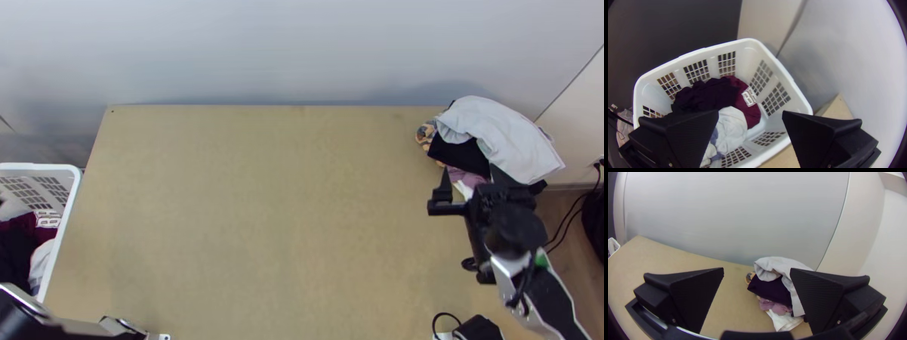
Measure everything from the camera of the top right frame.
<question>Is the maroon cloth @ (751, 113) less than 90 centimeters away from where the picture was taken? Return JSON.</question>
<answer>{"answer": true}</answer>
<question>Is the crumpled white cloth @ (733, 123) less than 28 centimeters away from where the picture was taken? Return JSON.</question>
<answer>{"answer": false}</answer>
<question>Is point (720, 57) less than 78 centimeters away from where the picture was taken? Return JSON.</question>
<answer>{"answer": true}</answer>
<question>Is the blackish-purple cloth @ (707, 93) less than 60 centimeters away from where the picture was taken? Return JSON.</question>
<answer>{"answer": true}</answer>
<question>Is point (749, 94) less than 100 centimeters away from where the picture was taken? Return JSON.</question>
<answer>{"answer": true}</answer>
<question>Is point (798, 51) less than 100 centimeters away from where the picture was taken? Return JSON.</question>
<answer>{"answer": true}</answer>
